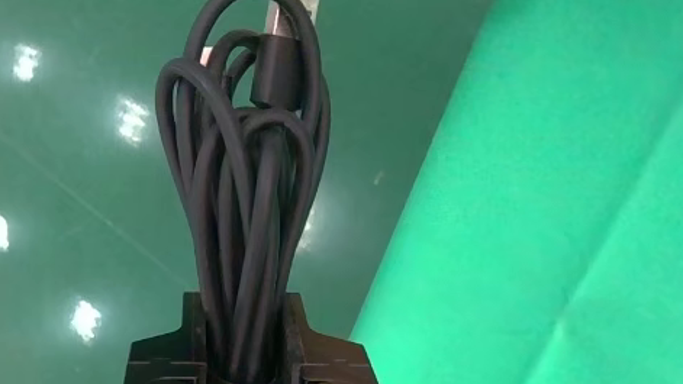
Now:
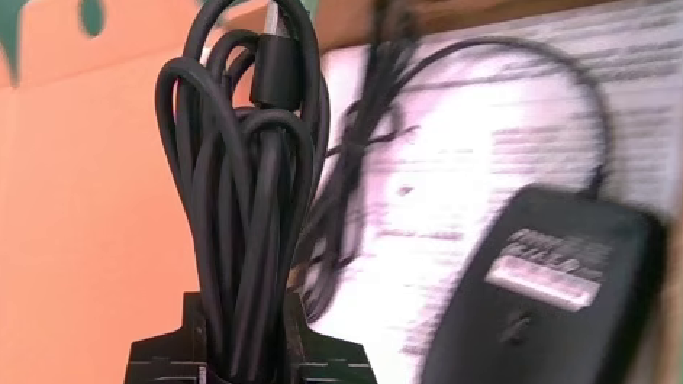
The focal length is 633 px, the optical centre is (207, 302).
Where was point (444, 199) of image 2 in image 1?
out of view
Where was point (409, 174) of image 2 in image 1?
out of view
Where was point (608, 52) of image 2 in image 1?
out of view
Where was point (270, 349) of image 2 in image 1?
on the gripper
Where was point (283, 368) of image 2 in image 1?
on the gripper
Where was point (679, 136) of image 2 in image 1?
out of view
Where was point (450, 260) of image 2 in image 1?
out of view
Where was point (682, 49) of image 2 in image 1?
out of view
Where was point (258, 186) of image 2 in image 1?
moved
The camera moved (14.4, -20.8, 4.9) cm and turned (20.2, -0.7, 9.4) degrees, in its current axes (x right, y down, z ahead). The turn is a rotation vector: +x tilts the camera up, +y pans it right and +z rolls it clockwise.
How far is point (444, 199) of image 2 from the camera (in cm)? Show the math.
In image 1: out of view, so can't triangulate
Depth by eye ≈ 24.2 cm
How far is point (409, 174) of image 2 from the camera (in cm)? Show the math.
In image 1: out of view, so can't triangulate
Depth by eye ≈ 25.0 cm
